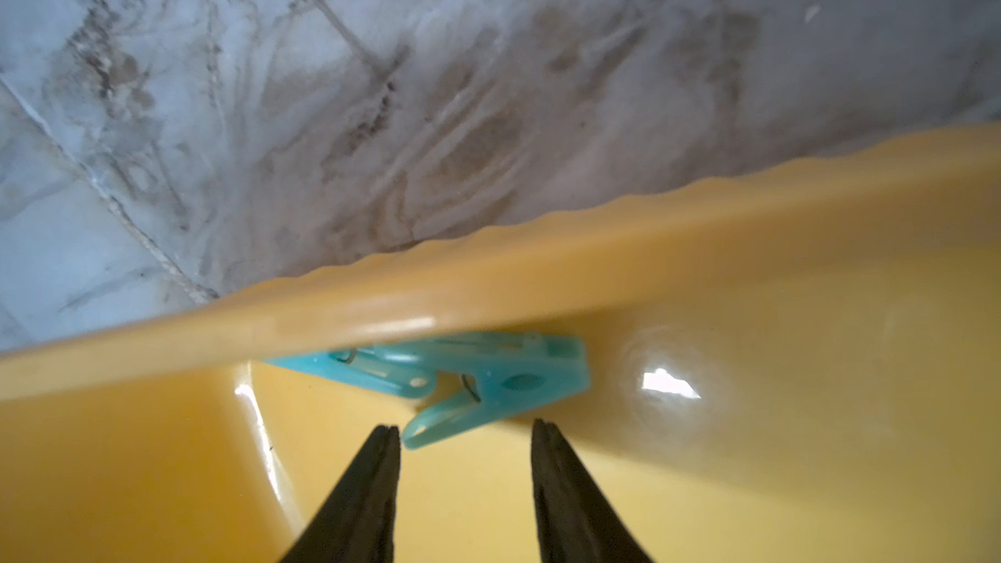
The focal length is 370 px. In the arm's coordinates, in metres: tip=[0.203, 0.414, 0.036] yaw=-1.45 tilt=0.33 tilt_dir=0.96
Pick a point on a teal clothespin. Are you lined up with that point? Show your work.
Teal clothespin: at (520, 370)
Spot straight below the gripper: (473, 433)
Offset right in the picture ~ 0.012 m
Offset up in the picture ~ 0.020 m
Picture right, in the arm's axes = (cos(yaw), sin(yaw)) = (cos(-1.45), sin(-1.45)) = (0.121, -0.993)
Picture up, in the arm's axes = (-sin(yaw), cos(yaw)) = (0.993, 0.121)
Move = offset right * picture right + offset up * picture up = 0.012 * (0.121, -0.993) + 0.020 * (0.993, 0.121) = (0.021, -0.009) m
Target = tip + move = (0.203, 0.414) + (0.021, -0.009) = (0.224, 0.405) m
Length of the move = sqrt(0.021**2 + (-0.009)**2) = 0.023 m
Lined up (within 0.02 m)? 0.023 >= 0.02, so no
